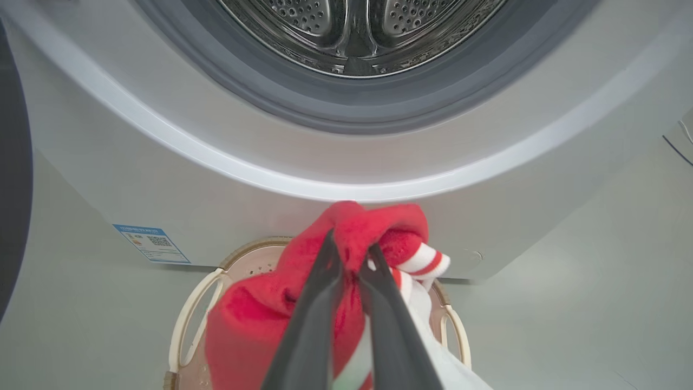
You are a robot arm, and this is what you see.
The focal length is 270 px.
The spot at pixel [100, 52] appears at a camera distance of 18cm.
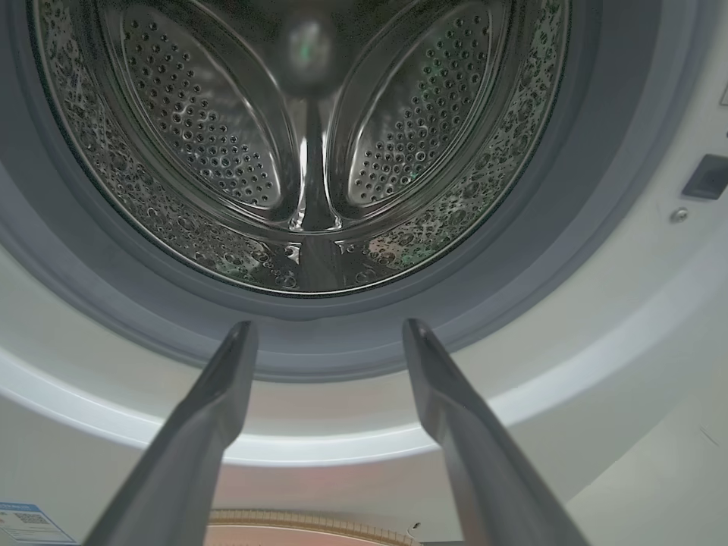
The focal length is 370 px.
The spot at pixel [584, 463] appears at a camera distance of 32cm.
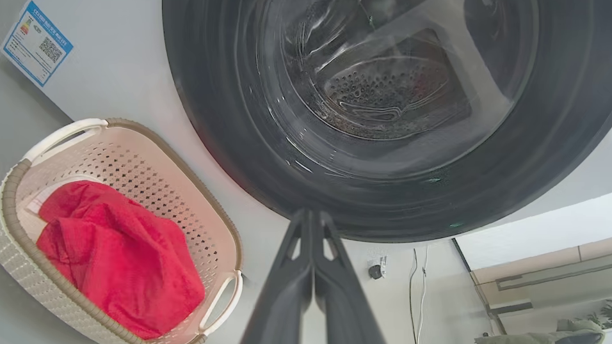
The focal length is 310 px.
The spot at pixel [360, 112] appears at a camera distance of 40cm.
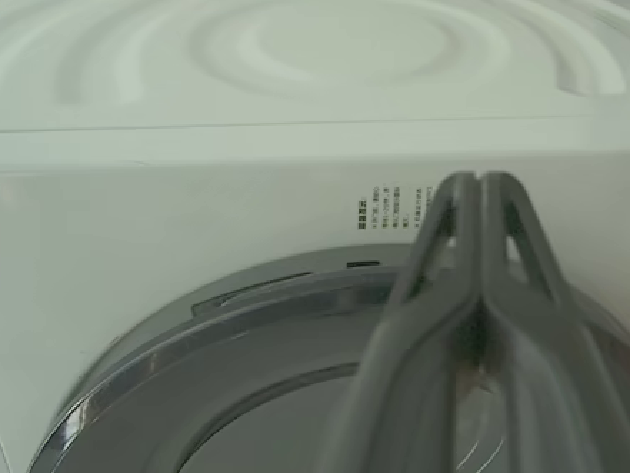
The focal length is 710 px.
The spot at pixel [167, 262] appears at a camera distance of 44cm.
